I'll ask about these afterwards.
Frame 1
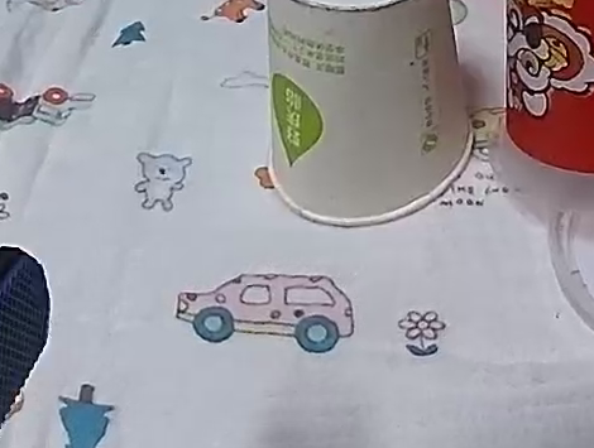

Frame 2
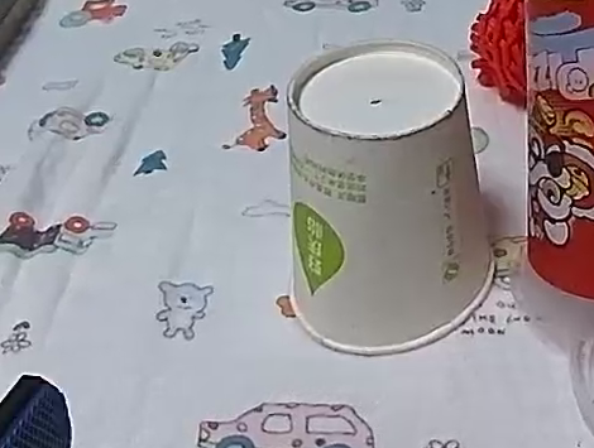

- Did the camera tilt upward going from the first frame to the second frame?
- Yes.
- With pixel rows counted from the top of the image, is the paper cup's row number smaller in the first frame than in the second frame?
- Yes.
